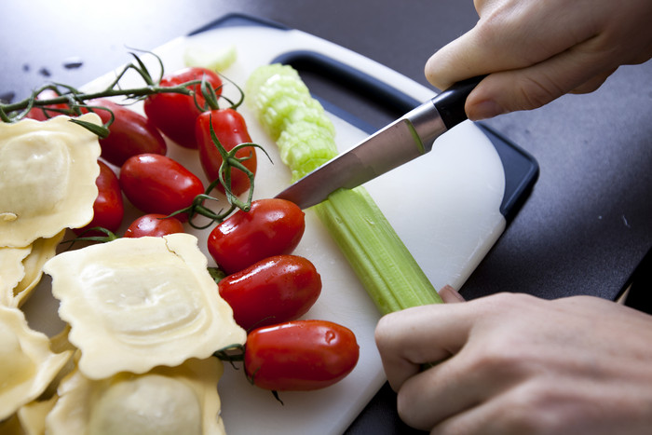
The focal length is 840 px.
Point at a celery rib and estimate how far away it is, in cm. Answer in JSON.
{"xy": [344, 204], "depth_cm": 35.4}
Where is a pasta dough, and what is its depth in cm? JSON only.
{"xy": [141, 304], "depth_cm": 29.9}
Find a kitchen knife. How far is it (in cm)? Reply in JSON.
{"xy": [386, 146], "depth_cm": 34.4}
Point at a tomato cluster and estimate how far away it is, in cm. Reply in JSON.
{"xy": [231, 240], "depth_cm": 33.0}
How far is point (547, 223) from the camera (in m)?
0.374
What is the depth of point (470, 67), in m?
0.326
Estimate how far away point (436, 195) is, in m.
0.373
